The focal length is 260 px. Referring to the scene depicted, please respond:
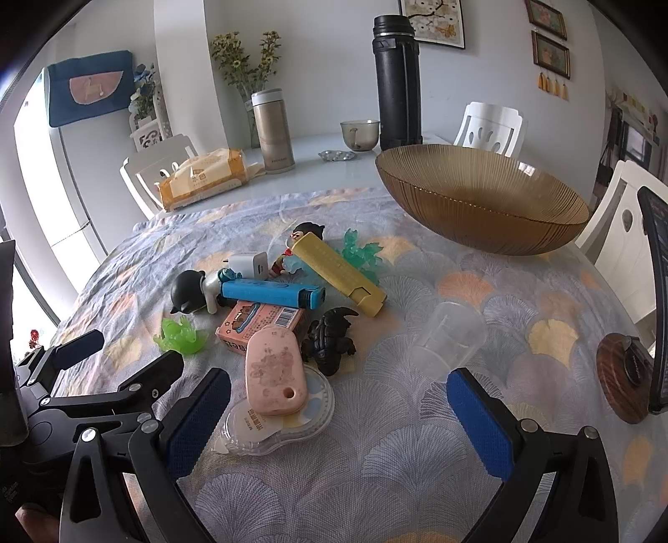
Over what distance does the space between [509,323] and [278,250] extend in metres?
0.233

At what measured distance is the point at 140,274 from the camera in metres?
0.277

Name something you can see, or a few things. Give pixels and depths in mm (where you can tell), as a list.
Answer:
- pink oval case [272,372]: 134 mm
- empty ribbed amber glass bowl [480,201]
- clear plastic blister pack [284,422]

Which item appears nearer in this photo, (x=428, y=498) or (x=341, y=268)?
(x=428, y=498)

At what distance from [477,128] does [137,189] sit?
3.512 feet

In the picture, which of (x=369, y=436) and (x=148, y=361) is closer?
(x=369, y=436)

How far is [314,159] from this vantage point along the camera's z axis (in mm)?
565

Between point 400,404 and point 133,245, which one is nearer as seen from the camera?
point 400,404

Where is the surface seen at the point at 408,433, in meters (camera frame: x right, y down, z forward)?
(0.040, 0.076, 0.125)

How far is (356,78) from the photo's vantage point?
72.3cm

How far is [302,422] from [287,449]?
0.022m

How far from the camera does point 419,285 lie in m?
0.211

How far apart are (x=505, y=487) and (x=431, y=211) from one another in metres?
0.199

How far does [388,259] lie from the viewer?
24.0 centimetres

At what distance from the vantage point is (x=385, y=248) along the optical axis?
25.3 cm

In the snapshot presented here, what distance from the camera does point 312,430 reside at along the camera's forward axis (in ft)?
0.415

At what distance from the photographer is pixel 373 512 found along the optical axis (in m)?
0.095

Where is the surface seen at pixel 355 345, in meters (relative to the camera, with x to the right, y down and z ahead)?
(0.013, 0.033, 0.174)
